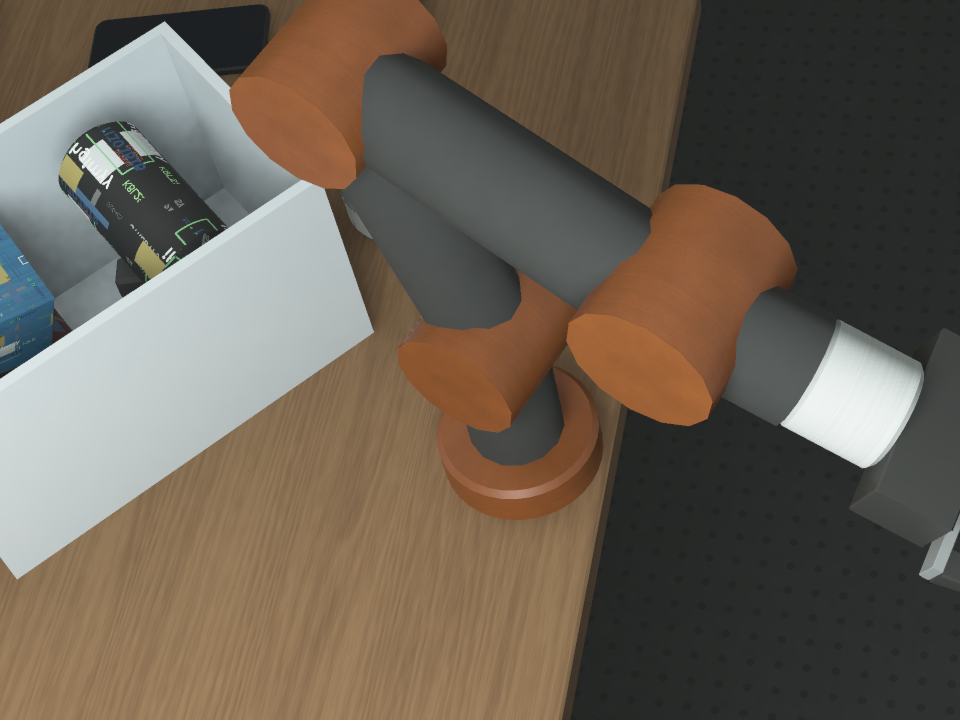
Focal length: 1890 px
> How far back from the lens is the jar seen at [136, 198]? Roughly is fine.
~1.2 m.
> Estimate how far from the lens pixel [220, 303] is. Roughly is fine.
~1.2 m.
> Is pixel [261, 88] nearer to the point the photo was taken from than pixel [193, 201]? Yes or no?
Yes.
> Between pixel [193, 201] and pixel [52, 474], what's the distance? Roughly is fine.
~0.2 m.
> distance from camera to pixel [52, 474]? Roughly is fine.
~1.2 m.
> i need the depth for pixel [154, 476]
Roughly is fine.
~1.3 m.
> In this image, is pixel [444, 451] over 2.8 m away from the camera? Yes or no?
No.
